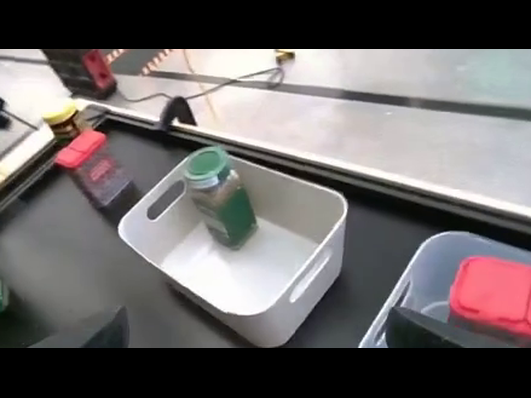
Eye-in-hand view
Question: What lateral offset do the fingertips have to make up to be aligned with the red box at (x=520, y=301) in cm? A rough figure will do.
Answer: 17 cm to the right

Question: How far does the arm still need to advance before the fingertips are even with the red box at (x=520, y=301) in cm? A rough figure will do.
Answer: ~12 cm

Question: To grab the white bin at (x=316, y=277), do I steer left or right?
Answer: Right

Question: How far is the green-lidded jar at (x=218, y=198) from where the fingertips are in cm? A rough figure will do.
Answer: ~28 cm

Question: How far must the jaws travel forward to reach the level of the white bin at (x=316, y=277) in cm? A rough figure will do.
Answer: ~21 cm

